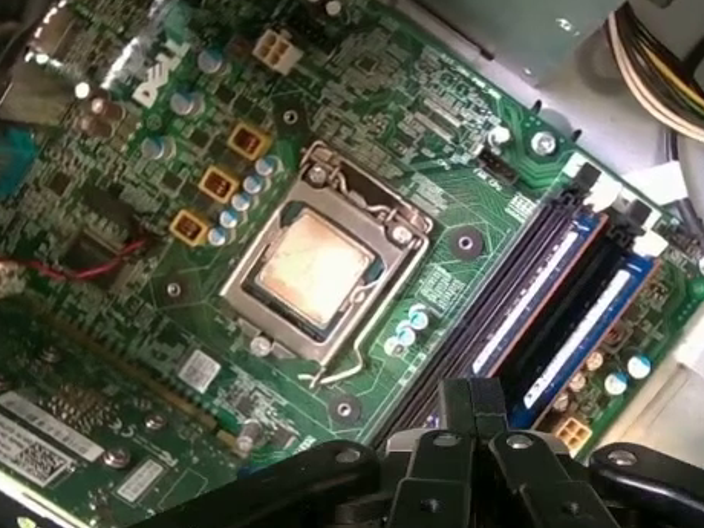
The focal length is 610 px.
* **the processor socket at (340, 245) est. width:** 5.0 centimetres
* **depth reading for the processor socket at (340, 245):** 20.9 centimetres
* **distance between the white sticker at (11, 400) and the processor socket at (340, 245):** 10.6 centimetres
